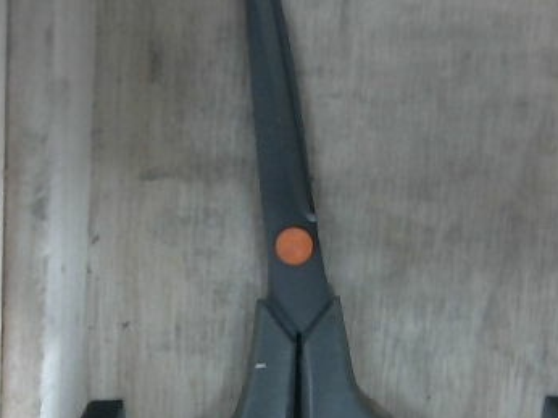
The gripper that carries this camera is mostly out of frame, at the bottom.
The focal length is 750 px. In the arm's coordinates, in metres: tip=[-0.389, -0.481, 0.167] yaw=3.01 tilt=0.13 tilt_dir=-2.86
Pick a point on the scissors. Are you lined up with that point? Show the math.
Scissors: at (302, 417)
Spot straight below the gripper: (310, 352)
Error right in the image ≈ -0.003 m
Error up in the image ≈ -0.019 m
Image right, in the arm's axes = (cos(yaw), sin(yaw)) = (cos(3.01), sin(3.01)) = (-0.991, 0.131)
Image up, in the arm's axes = (-sin(yaw), cos(yaw)) = (-0.131, -0.991)
Move = error right × image right + error up × image up = -0.003 × (-0.991, 0.131) + (-0.019) × (-0.131, -0.991) = (0.005, 0.018) m
Goal = tip + move = (-0.389, -0.481) + (0.005, 0.018) = (-0.384, -0.463) m
Distance to move = √(0.005² + 0.018²) = 0.019 m
Lined up (within 0.02 m)? 0.019 < 0.02, so yes
